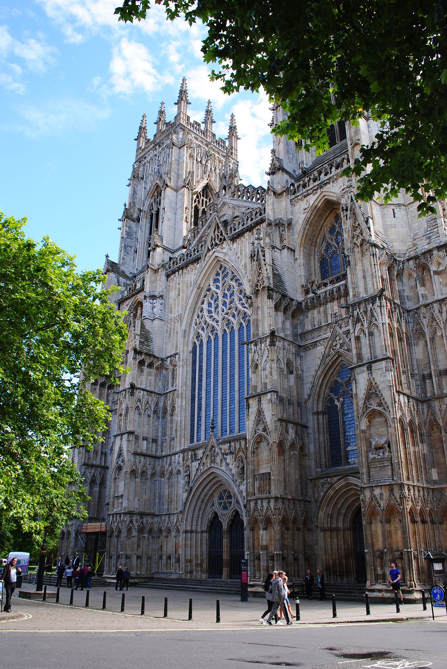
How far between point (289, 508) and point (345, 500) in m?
2.29

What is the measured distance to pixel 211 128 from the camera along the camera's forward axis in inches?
1911

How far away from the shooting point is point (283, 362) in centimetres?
2305

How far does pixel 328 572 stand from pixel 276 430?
575 cm

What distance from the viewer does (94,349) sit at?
18.7 m

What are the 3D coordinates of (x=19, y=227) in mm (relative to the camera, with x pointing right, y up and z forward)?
(-6838, 3580, 17594)

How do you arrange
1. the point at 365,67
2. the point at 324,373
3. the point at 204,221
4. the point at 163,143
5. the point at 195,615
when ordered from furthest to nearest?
1. the point at 163,143
2. the point at 204,221
3. the point at 324,373
4. the point at 195,615
5. the point at 365,67

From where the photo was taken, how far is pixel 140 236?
43.4m

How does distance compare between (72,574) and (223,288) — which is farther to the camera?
(223,288)

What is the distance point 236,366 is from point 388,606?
1434cm

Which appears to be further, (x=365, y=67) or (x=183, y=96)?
(x=183, y=96)

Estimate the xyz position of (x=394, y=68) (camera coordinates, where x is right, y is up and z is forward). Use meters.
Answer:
(2.62, 4.06, 8.01)

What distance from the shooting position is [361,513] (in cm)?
1828

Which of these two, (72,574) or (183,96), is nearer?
(72,574)

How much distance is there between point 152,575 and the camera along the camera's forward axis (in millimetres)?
27594

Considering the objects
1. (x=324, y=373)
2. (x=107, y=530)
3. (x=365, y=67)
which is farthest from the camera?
(x=107, y=530)

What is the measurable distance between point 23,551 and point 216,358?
47.5 m

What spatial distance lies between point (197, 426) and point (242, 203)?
13.6 metres

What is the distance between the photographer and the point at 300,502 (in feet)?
69.0

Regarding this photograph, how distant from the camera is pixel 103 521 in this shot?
33.5 m

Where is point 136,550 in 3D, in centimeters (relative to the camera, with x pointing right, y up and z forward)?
(-461, -1137, 2762)

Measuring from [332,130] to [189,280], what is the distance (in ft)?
39.7

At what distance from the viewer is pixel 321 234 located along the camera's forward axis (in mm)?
26609
